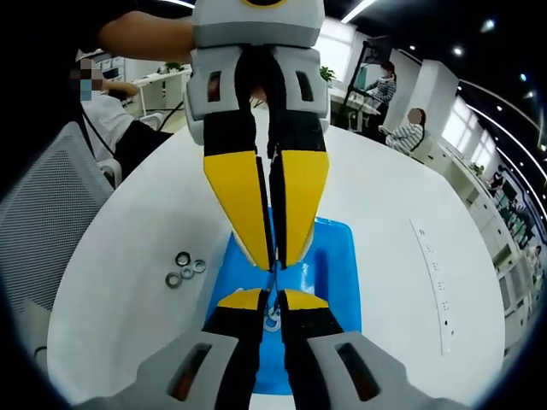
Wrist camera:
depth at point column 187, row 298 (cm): 15.2
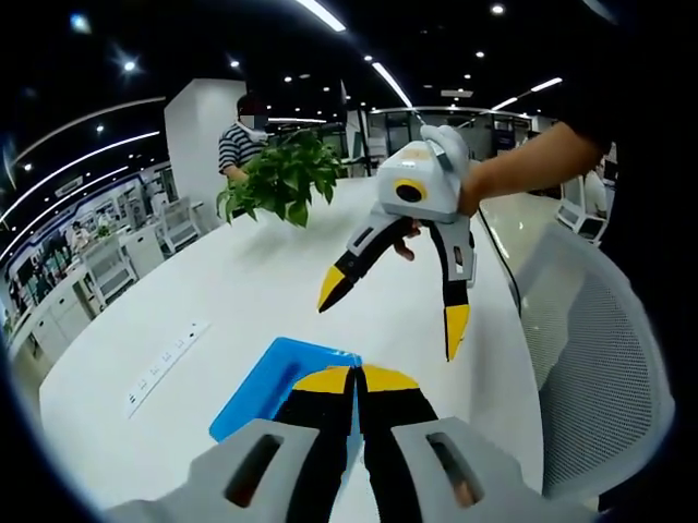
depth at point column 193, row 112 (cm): 199.1
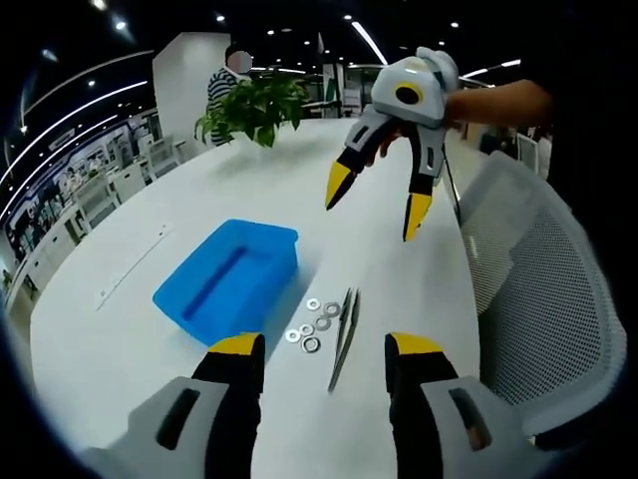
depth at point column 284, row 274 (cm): 24.8
